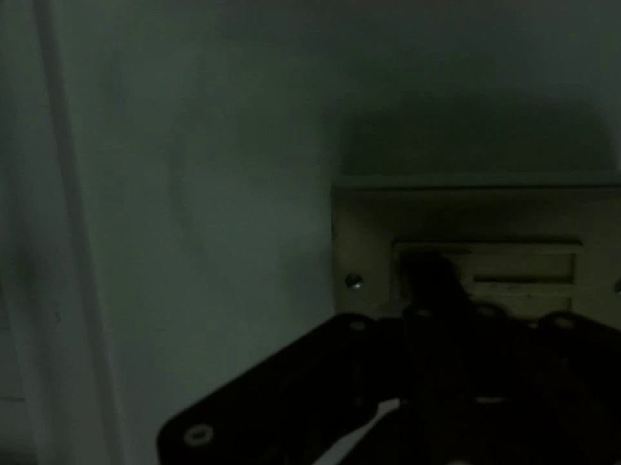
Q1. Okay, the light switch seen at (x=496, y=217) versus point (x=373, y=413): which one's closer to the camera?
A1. point (x=373, y=413)

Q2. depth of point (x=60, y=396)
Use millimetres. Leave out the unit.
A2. 263

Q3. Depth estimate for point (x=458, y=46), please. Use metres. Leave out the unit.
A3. 0.191

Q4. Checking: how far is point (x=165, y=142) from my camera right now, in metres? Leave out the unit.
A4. 0.224

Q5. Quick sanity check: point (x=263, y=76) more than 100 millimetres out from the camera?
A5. Yes

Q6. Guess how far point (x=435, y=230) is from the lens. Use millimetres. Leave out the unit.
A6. 168

